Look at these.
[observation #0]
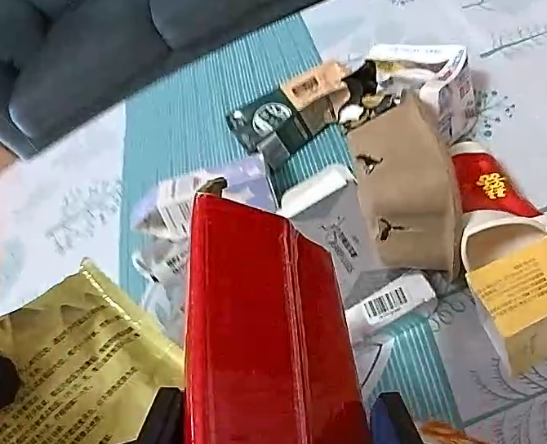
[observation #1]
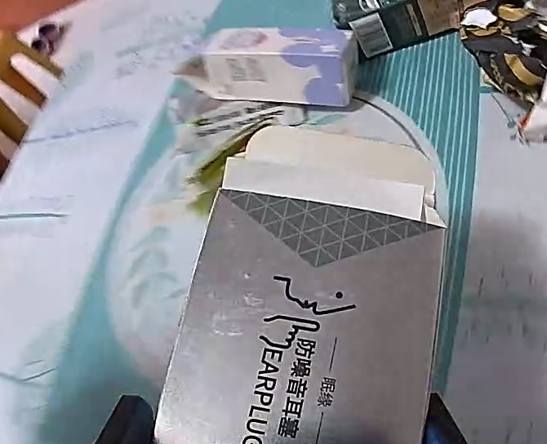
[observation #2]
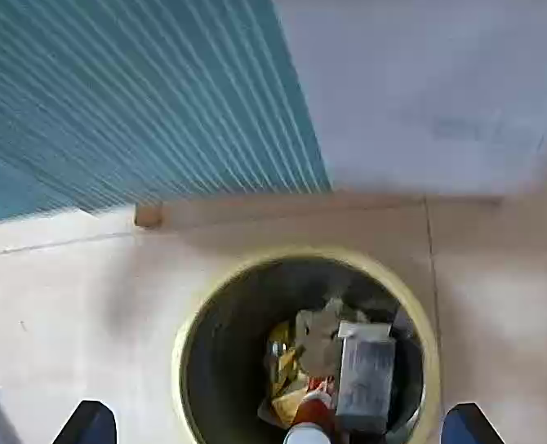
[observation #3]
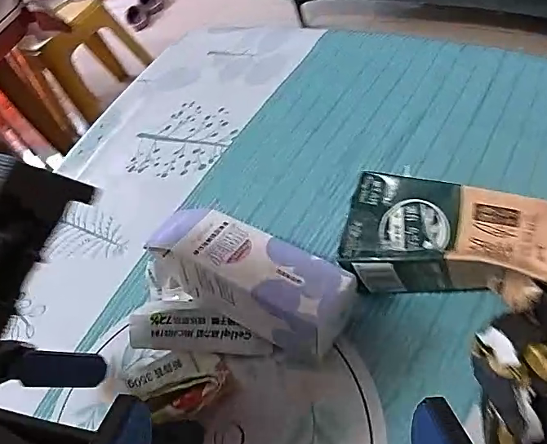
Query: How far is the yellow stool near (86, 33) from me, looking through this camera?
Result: It's 1479 mm away.
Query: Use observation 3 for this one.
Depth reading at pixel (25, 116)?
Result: Depth: 1312 mm.
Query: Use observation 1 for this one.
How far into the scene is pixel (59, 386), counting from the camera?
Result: It's about 251 mm away.
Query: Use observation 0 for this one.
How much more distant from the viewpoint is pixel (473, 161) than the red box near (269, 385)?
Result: Pixel (473, 161) is farther by 176 mm.
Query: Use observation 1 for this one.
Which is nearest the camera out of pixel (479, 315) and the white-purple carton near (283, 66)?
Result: The nearer one is pixel (479, 315).
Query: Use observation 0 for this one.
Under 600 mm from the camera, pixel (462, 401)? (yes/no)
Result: yes
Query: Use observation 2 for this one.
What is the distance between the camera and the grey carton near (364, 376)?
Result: Maybe 503 mm.
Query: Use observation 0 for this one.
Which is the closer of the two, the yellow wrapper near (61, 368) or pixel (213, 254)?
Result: I'd say pixel (213, 254).
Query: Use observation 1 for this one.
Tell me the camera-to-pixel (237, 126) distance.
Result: It's about 286 mm away.
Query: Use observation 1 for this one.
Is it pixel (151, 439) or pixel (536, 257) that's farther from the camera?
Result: Farther: pixel (536, 257)
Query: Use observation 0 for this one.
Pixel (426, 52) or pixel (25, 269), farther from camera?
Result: Pixel (25, 269) is farther.
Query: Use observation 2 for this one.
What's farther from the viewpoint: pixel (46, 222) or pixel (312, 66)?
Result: My answer is pixel (46, 222).
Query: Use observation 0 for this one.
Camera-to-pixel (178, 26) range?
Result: 1424 mm from the camera.
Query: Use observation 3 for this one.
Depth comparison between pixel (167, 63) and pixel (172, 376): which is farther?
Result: Pixel (167, 63), I'd say.
